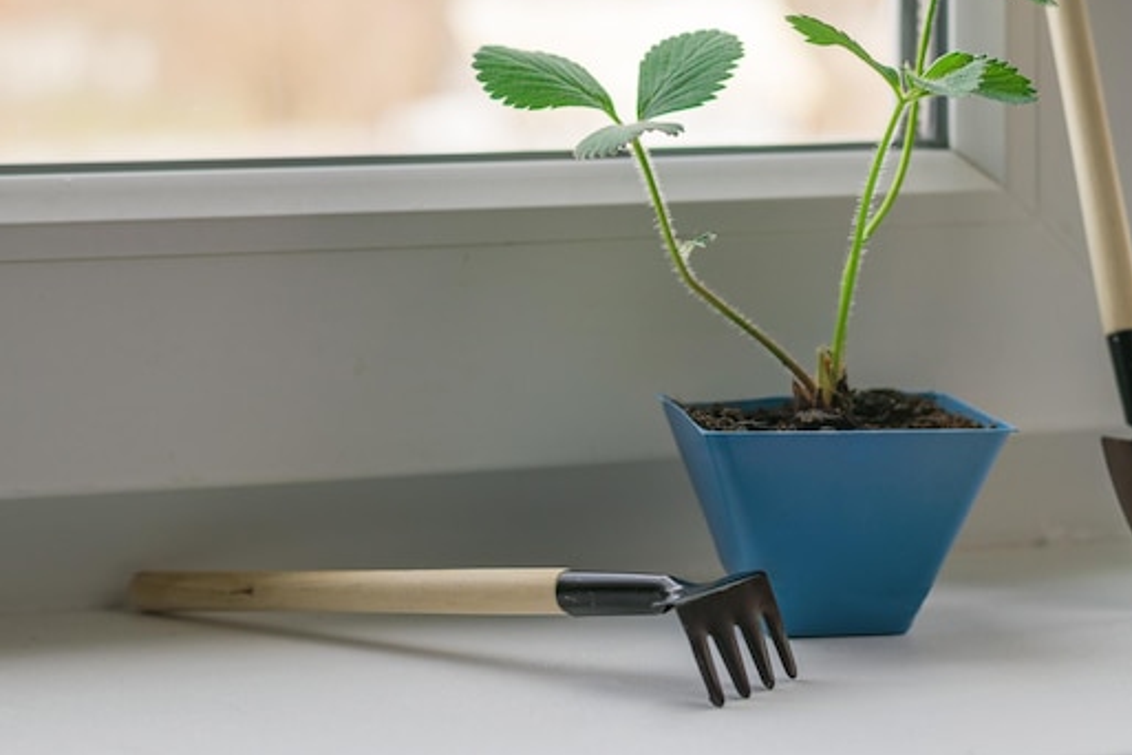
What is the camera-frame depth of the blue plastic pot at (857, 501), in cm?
76.1
